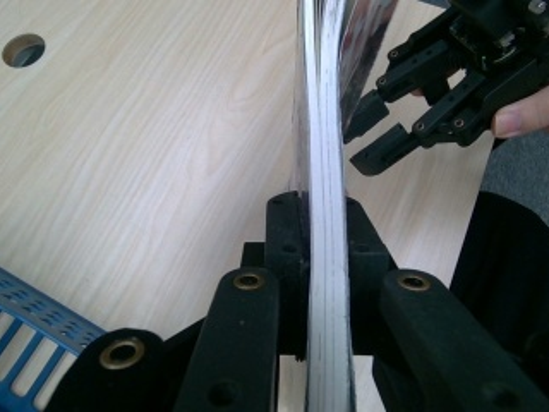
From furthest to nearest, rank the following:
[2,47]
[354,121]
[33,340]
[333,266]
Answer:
[2,47] > [33,340] > [354,121] > [333,266]

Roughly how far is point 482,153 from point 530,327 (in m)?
0.18

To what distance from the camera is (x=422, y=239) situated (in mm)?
336

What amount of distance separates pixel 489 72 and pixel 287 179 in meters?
0.19

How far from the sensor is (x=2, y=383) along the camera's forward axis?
12.08 inches

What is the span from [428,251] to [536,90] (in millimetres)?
163

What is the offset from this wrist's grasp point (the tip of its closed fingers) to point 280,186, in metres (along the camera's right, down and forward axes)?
(-0.005, -0.027, 0.247)

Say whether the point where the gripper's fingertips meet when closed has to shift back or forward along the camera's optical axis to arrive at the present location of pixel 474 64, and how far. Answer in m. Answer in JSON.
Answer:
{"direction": "forward", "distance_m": 0.113}

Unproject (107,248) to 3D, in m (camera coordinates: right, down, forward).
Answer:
(-0.155, 0.039, 0.346)

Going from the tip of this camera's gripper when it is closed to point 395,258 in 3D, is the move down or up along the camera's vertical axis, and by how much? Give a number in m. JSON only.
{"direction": "down", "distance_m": 0.039}

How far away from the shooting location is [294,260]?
0.08 metres

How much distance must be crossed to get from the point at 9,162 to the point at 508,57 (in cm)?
44.3

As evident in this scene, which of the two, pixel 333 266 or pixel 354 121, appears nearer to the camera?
pixel 333 266

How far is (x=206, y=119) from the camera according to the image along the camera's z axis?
1.280 ft

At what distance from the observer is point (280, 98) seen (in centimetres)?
39.5

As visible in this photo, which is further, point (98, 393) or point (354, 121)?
point (354, 121)

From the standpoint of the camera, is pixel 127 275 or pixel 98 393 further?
pixel 127 275

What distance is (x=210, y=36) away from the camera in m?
0.43

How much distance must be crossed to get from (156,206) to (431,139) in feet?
0.82

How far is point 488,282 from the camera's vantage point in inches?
14.98

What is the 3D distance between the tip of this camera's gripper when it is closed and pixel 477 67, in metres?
0.18

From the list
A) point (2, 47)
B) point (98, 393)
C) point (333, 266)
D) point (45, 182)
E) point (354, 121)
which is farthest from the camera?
point (2, 47)

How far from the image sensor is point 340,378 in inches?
2.63

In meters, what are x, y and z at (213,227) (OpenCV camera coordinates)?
(-0.057, 0.020, 0.349)

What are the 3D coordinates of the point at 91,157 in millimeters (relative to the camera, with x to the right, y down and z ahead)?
(-186, -50, 380)

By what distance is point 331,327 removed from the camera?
0.07 meters

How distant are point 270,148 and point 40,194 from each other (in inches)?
9.11
